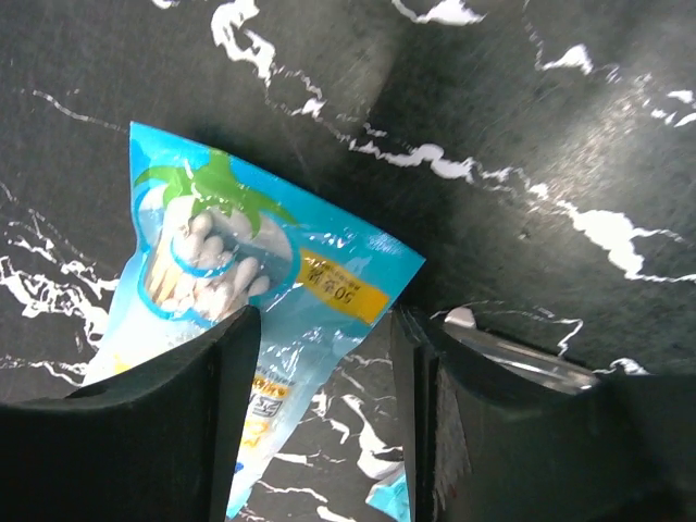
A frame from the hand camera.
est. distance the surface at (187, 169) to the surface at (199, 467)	8.3 cm
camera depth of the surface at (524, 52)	11.2 cm
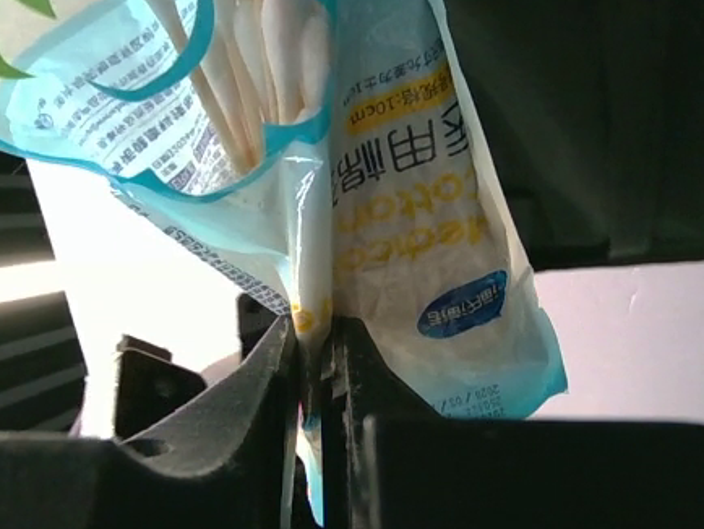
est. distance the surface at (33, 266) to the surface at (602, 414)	192.9 cm
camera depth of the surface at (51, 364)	209.1 cm
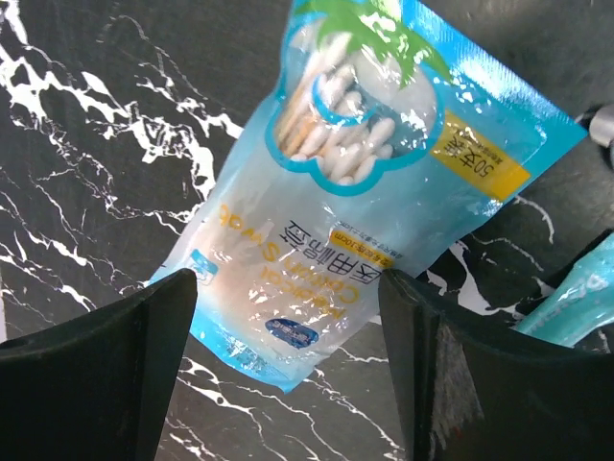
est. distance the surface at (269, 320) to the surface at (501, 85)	12.2 cm
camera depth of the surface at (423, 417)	9.6 cm
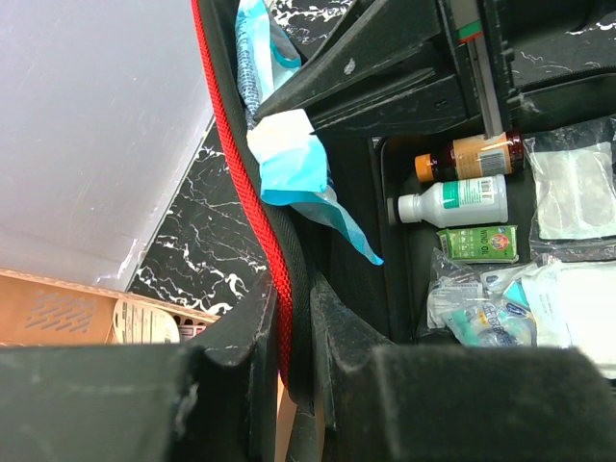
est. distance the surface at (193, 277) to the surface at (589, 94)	48.8 cm
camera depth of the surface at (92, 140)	51.2 cm
